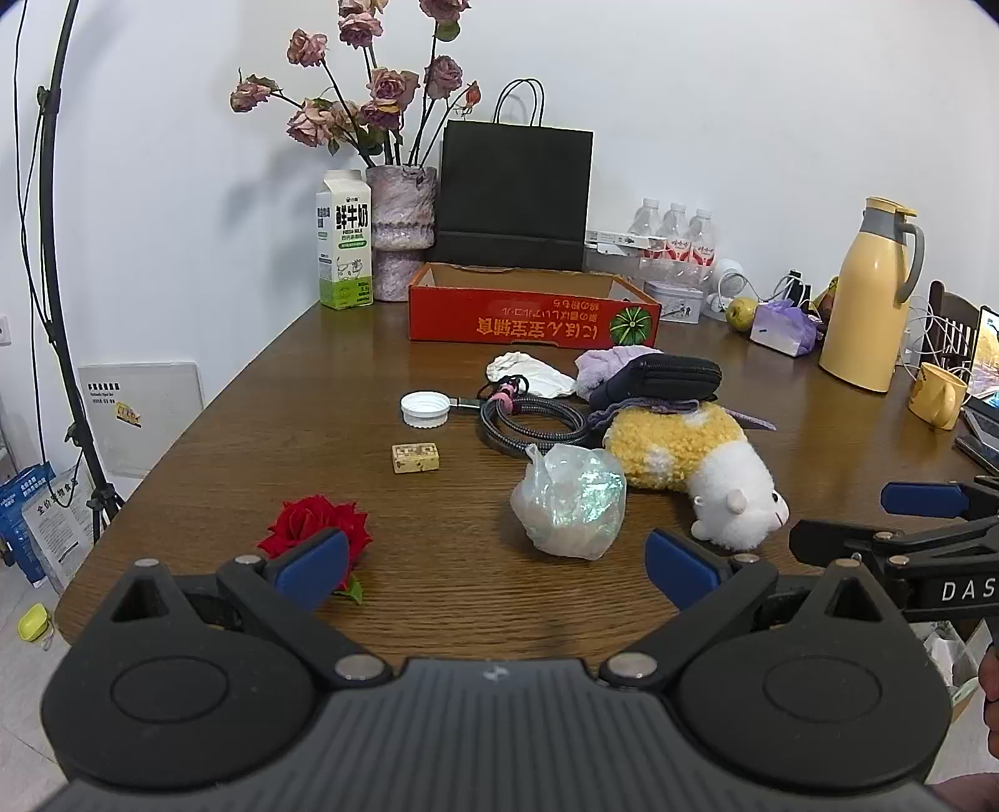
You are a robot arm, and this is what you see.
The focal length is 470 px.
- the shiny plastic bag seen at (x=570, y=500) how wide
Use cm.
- roughly 5.9 centimetres
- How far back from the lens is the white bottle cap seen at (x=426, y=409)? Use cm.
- roughly 37.2 centimetres
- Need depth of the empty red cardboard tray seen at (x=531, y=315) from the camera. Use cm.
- roughly 57.0 centimetres
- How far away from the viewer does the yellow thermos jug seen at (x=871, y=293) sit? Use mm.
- roughly 529 millimetres
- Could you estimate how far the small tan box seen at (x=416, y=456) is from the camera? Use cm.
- roughly 31.5 centimetres
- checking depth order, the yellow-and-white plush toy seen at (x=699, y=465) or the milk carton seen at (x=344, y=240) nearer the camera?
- the yellow-and-white plush toy
